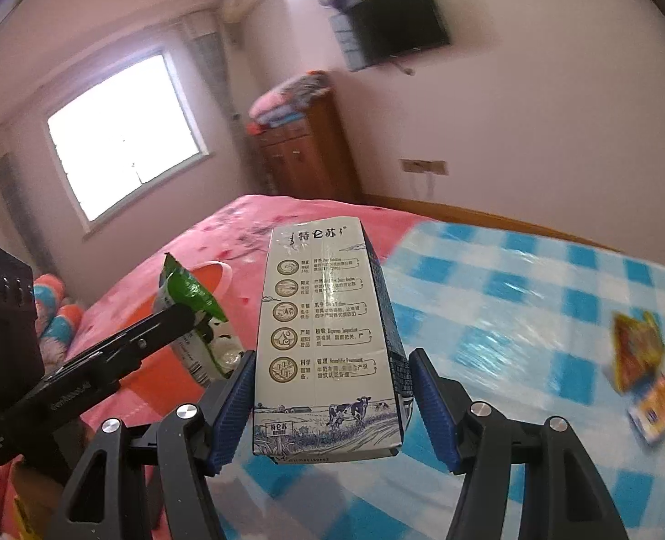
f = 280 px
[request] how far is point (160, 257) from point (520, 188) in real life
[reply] 2.03 metres
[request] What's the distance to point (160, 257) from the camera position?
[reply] 1.43 metres
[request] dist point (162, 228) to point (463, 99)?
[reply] 2.63 metres
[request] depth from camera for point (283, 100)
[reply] 1.62 metres
